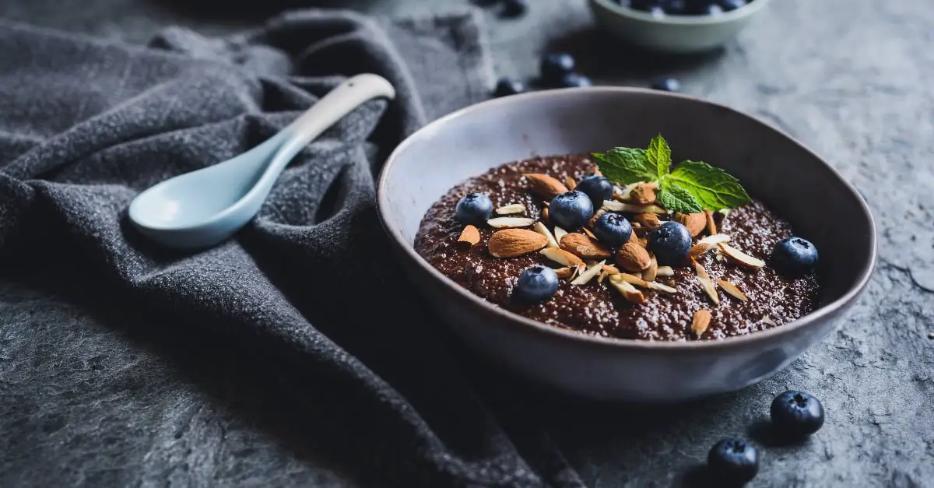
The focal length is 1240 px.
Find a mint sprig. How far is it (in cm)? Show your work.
Location: (673, 182)
Edge pixels: (593, 154), (750, 201)
Size in pixels = sqrt((750 - 593)**2 + (201 - 154)**2) = 164 px
Physical size ~ 5.1 cm
Depth = focal length * physical size / size in pixels = 1240 * 5.1 / 164 = 38.6 cm
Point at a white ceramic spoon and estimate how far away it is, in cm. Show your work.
Location: (241, 177)
Edge pixels: (148, 236), (384, 79)
Size in pixels = sqrt((384 - 148)**2 + (236 - 79)**2) = 283 px
Physical size ~ 9.5 cm
Depth = focal length * physical size / size in pixels = 1240 * 9.5 / 283 = 41.6 cm
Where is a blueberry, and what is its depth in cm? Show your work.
Location: (797, 413)
Edge pixels: (770, 409), (823, 418)
Size in pixels = sqrt((823 - 770)**2 + (418 - 409)**2) = 54 px
Physical size ~ 1.5 cm
Depth = focal length * physical size / size in pixels = 1240 * 1.5 / 54 = 34.4 cm
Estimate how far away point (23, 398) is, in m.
0.354
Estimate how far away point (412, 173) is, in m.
0.400
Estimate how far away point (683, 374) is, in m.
0.328
